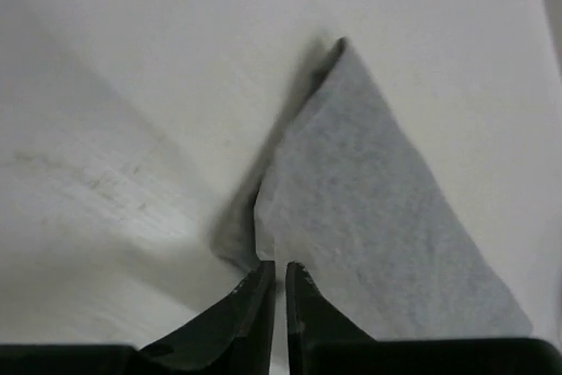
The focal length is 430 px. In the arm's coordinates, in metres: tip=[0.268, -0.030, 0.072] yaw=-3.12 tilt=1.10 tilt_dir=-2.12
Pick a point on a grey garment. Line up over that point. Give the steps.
Grey garment: at (352, 206)
Spot straight below the gripper: (188, 259)
Offset right in the image ≈ 0.113 m
Offset up in the image ≈ 0.024 m
Image right, in the arm's axes = (cos(yaw), sin(yaw)) = (cos(-3.12), sin(-3.12)) = (-1.000, -0.022)
Image up, in the arm's axes = (-sin(yaw), cos(yaw)) = (0.022, -1.000)
Move = offset right · image right + offset up · image up = 0.113 · (-1.000, -0.022) + 0.024 · (0.022, -1.000) = (-0.112, -0.026) m
Goal = tip + move = (0.268, -0.030) + (-0.112, -0.026) = (0.156, -0.056) m
Length of the move = √((-0.112)² + (-0.026)²) = 0.115 m
Lined up before the move (within 0.02 m)? 0.115 ≥ 0.02, so no
